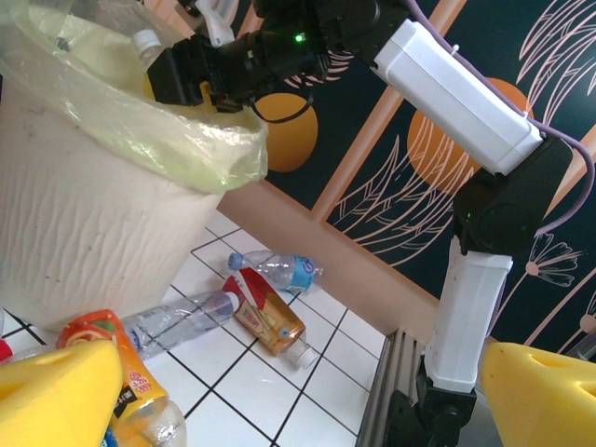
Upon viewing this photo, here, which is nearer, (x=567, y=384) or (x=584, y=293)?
(x=567, y=384)

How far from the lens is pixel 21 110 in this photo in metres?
0.31

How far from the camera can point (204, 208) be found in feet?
1.35

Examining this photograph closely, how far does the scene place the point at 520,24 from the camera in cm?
64.7

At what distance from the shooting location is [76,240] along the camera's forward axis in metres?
0.36

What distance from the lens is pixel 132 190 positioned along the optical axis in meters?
0.34

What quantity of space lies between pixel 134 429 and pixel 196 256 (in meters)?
0.37

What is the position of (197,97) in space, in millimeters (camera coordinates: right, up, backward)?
(-105, 137, -392)

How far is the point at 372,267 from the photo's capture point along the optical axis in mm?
836

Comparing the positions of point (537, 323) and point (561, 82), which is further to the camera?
point (537, 323)

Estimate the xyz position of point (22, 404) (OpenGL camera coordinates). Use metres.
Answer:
(-0.047, -0.030, -0.062)

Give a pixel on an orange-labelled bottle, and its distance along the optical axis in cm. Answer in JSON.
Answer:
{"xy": [130, 373], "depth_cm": 36.0}

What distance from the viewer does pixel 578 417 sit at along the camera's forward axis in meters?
0.07

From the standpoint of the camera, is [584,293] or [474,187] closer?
[474,187]

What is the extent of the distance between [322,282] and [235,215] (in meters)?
0.27

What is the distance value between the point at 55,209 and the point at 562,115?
31.25 inches

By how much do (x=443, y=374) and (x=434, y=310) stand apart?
1.162 feet

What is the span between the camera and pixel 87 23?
0.43 m
